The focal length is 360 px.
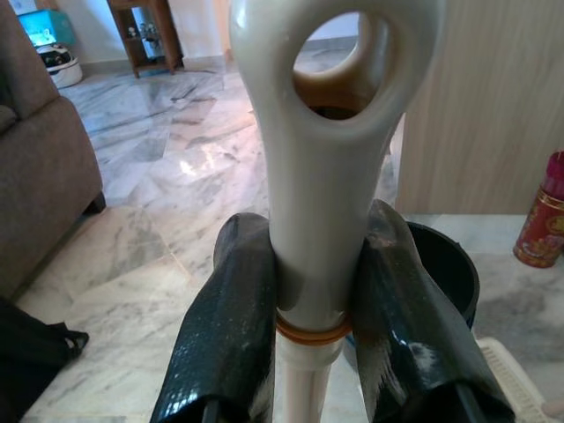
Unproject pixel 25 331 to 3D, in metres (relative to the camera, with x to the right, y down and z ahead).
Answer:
(-0.642, 0.301, 0.889)

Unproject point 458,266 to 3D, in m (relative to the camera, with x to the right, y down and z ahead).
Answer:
(0.359, 0.117, 0.742)

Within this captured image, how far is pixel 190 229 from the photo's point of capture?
131.2cm

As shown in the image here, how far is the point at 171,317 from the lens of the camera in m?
1.024

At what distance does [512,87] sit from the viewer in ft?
3.014

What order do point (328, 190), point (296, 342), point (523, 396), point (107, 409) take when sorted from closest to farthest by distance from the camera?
point (328, 190) < point (296, 342) < point (523, 396) < point (107, 409)

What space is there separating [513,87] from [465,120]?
0.129 metres

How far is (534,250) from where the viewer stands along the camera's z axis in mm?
968

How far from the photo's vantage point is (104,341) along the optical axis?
99.4 cm

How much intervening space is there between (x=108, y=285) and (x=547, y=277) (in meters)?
1.289

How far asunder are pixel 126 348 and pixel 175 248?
14.69 inches

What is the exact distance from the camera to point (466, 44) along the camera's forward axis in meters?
0.875

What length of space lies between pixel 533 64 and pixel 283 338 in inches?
42.10

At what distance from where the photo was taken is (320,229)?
2.73 inches

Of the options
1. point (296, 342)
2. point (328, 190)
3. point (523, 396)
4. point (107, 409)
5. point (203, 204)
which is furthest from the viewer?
point (203, 204)

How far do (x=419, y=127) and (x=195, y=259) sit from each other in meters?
0.804

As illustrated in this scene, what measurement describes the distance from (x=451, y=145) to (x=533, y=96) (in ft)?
0.731

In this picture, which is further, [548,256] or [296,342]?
[548,256]

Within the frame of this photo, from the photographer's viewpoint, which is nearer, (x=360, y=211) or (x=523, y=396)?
(x=360, y=211)

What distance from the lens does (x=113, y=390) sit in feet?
2.890

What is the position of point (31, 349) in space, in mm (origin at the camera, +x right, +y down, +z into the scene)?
(-627, 345, 889)

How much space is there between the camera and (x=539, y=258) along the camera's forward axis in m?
0.975

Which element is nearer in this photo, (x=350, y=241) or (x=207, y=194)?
(x=350, y=241)
